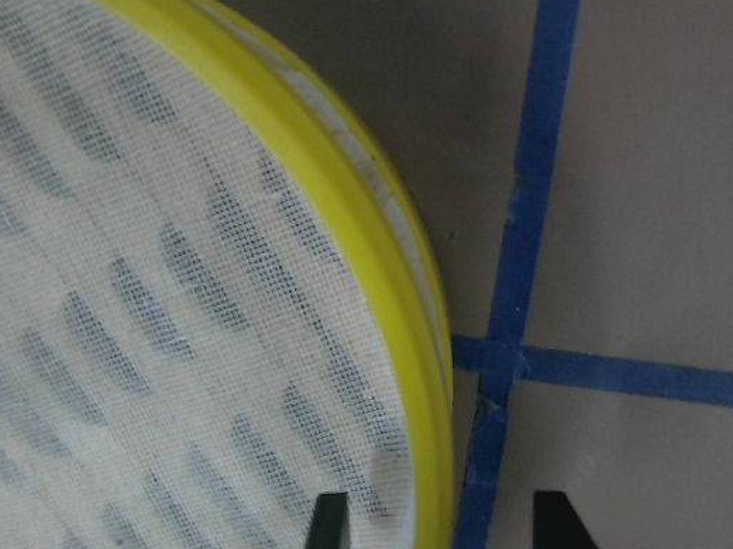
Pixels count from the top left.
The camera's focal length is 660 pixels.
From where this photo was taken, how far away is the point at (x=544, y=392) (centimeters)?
The point at (x=544, y=392) sits about 18.1 cm away.
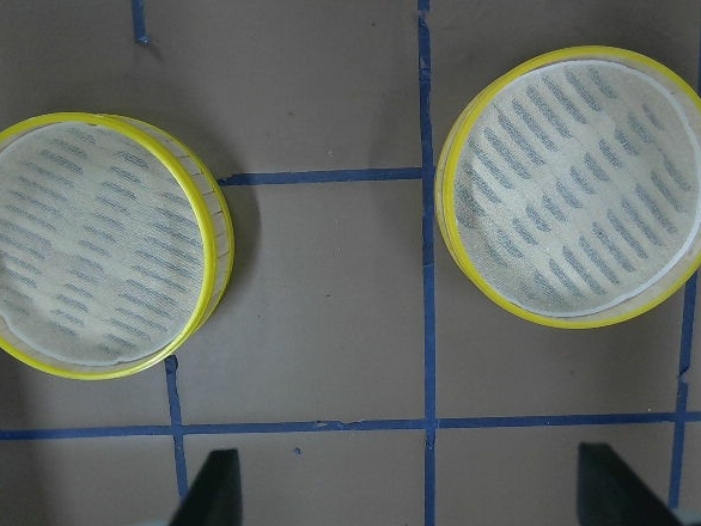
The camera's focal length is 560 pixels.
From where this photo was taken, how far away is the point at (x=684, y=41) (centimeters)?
The point at (x=684, y=41) sits about 46.1 cm away.
